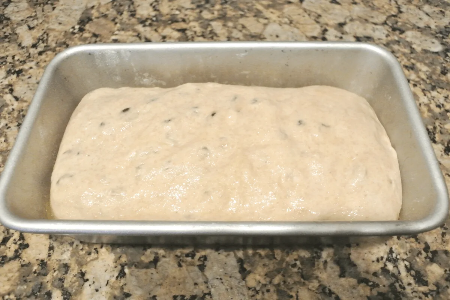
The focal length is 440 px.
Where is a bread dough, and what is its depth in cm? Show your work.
Pixel: (225, 156)
Endpoints: (58, 156), (396, 156)
Size in pixels = 396 - 58 = 338 px
Actual size ≈ 20.0 cm
Distance from the camera = focal length * actual size / size in pixels = 440 * 20.0 / 338 = 26.0 cm
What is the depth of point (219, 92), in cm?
28.6
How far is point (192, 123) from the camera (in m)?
0.27
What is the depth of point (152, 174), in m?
0.25
